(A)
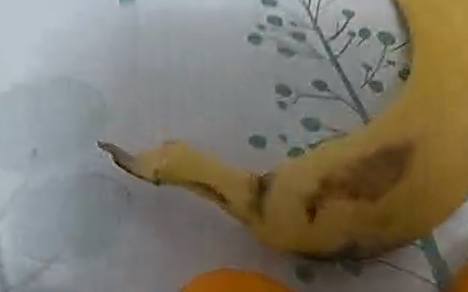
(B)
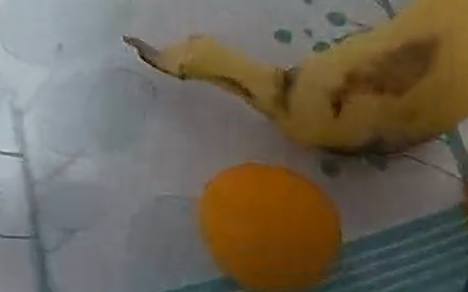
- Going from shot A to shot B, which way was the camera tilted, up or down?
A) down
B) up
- A
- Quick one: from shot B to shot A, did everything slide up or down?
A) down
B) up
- A
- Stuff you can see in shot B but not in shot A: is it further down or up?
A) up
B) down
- B
